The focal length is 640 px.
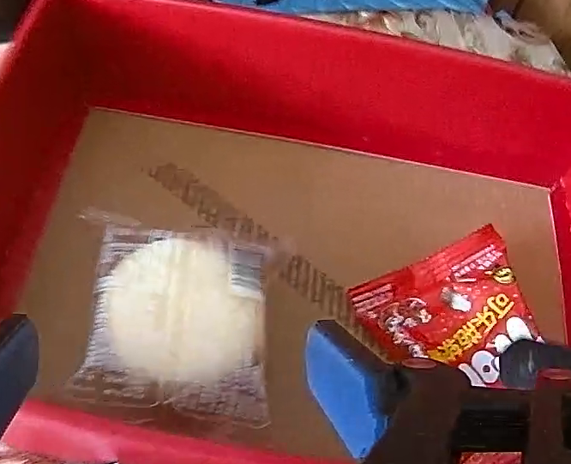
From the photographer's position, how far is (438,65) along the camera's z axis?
278 mm

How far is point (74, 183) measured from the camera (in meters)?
0.28

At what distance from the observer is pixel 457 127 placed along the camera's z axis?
0.997 ft

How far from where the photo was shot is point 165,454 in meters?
0.17

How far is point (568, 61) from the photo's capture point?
448 millimetres

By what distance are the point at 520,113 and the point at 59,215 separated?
0.728ft

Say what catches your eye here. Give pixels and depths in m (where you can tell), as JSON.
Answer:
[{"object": "clear-wrapped pale round cake", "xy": [177, 308]}, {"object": "red cardboard box", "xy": [263, 69], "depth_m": 0.291}]

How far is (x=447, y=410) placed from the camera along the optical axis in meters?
0.09

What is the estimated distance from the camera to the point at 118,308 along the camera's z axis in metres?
0.21

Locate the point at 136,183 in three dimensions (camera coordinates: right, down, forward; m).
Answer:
(-0.068, -0.022, 0.289)

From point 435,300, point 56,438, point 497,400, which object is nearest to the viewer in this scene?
point 497,400

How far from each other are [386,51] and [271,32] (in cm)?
5.2

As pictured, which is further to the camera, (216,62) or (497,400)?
(216,62)

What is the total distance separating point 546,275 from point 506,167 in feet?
0.20

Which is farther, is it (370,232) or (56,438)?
(370,232)

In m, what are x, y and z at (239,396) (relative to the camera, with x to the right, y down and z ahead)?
(-0.014, 0.054, 0.206)

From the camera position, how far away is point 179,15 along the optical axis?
272mm

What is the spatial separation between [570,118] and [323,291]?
0.15 m
